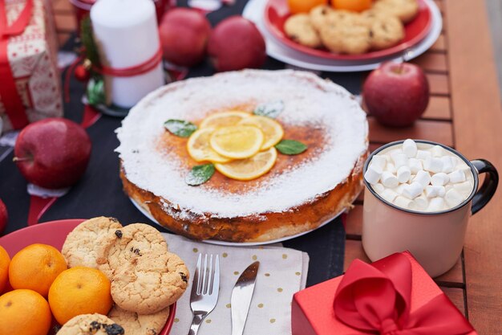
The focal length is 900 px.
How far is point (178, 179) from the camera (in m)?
0.880
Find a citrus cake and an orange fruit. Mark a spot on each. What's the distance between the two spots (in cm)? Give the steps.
Citrus cake: pixel (244, 154), depth ≈ 89.6 cm
Orange fruit: pixel (79, 293), depth ≈ 72.2 cm
Offset in the image plane ≈ 17.3 cm
Depth offset = 89.6 − 72.2 = 17.4 cm
Straight-line distance = √(offset in the image plane² + depth offset²) = √(17.3² + 17.4²) = 24.5 cm
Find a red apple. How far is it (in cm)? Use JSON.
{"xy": [53, 153], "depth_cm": 90.2}
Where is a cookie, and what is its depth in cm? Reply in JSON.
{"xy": [142, 269], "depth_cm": 74.9}
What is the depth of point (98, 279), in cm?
73.8
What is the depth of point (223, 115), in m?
0.962
